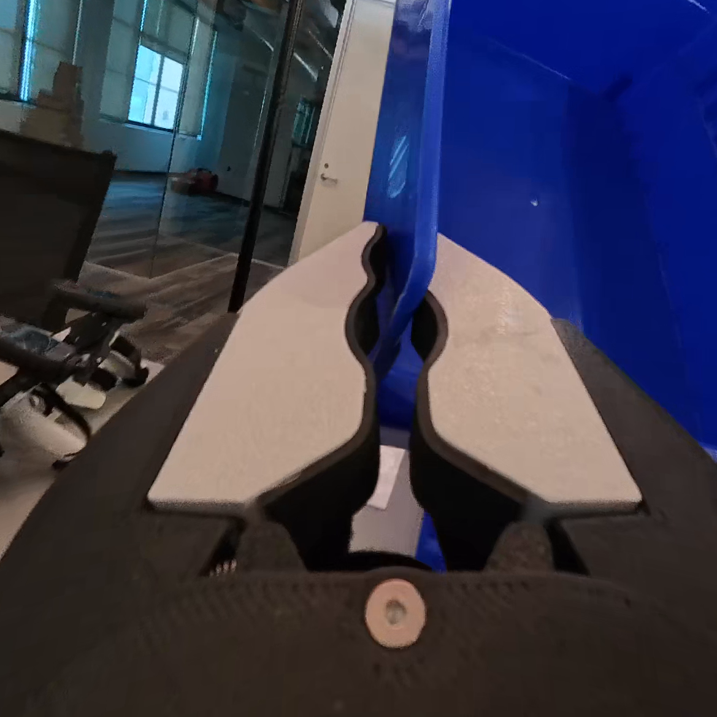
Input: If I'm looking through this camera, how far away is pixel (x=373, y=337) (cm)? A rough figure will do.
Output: Maybe 11 cm.
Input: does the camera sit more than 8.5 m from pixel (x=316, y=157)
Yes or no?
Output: no
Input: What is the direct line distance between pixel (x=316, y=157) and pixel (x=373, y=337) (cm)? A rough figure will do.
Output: 431 cm
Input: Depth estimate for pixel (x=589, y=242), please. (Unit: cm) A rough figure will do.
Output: That's 25 cm.
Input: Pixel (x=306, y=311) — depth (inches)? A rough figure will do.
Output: I'd say 4 in.
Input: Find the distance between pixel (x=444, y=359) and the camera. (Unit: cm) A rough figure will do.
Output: I'd say 8 cm.
